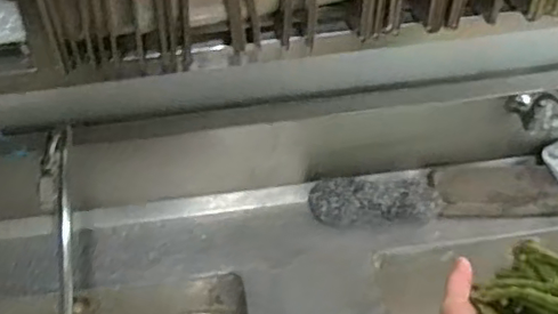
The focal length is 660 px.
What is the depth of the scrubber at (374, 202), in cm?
96.8
